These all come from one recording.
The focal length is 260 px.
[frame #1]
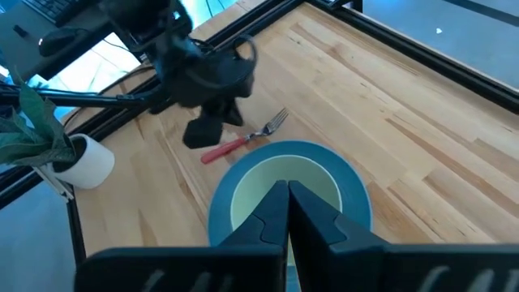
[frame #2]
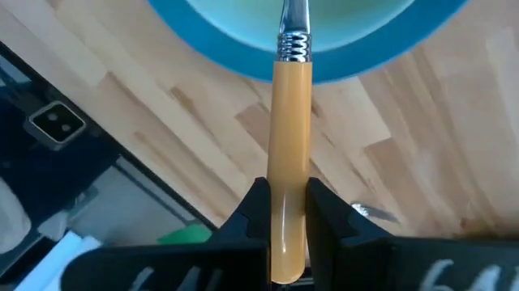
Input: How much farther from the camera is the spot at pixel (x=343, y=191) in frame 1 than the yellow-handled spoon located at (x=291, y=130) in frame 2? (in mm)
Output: 307 mm
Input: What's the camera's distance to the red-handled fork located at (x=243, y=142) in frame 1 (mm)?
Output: roughly 523 mm
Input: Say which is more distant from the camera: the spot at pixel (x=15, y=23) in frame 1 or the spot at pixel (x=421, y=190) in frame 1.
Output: the spot at pixel (x=15, y=23) in frame 1
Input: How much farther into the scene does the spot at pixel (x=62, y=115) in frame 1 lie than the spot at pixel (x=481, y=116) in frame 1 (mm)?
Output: roughly 298 mm
